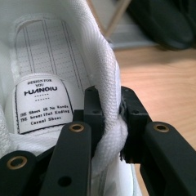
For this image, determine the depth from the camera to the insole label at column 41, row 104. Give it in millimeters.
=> The insole label at column 41, row 104 is at a depth of 134 mm.
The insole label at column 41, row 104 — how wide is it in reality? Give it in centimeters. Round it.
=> The real-world width of the insole label at column 41, row 104 is close to 4 cm.
